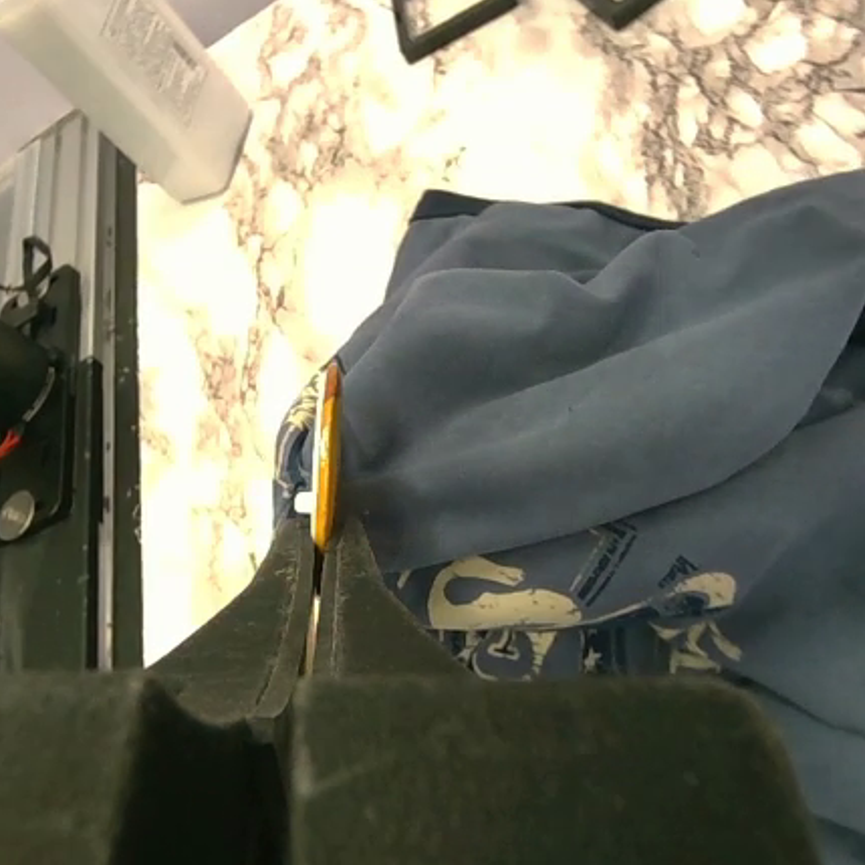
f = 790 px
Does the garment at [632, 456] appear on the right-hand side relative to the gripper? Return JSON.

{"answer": true}

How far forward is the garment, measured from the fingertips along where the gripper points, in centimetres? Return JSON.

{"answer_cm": 3.4}

